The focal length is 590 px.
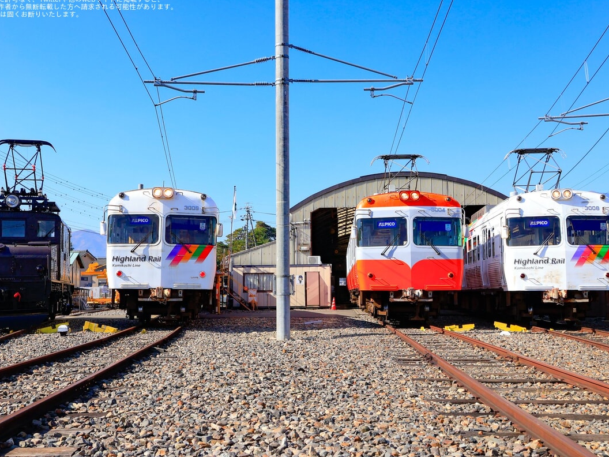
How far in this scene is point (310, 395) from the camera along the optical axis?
6403 millimetres

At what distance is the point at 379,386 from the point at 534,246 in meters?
10.0

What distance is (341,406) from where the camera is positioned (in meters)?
5.88

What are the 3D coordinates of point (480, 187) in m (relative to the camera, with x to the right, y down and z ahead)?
(9.21, -2.15, 31.28)

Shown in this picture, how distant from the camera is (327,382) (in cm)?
718

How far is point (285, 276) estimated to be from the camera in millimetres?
13226

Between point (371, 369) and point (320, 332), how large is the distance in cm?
635

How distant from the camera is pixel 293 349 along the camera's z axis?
1083 cm

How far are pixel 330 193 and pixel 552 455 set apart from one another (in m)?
27.9

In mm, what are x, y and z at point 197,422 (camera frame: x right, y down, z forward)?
(-943, 1706, 5160)

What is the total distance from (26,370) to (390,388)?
4.82 meters

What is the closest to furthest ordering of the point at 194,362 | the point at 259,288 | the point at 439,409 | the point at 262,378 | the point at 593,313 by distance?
1. the point at 439,409
2. the point at 262,378
3. the point at 194,362
4. the point at 593,313
5. the point at 259,288

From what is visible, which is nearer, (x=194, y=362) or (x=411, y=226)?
(x=194, y=362)

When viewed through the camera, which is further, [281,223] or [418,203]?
[418,203]

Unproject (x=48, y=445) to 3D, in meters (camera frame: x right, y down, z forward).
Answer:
(-1.92, 1.63, 4.35)

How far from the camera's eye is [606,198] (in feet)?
51.3

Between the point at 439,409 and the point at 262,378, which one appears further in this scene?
the point at 262,378

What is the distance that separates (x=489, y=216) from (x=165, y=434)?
50.7ft

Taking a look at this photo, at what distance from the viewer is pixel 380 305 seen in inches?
641

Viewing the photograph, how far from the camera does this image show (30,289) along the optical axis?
14.0 meters

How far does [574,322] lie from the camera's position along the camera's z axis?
54.8 feet

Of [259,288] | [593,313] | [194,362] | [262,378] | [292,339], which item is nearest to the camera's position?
[262,378]

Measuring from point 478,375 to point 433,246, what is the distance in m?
7.87
